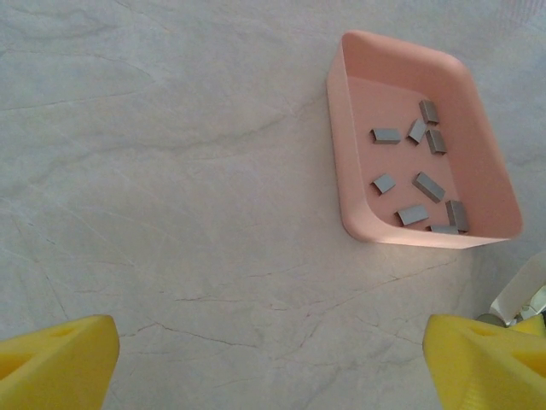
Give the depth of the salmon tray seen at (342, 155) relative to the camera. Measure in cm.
25.0
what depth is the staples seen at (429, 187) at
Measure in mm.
278
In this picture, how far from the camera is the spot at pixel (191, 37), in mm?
286
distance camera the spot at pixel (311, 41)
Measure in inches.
12.9
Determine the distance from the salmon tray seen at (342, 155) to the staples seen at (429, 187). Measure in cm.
8.7
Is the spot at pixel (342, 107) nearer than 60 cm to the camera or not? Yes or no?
Yes
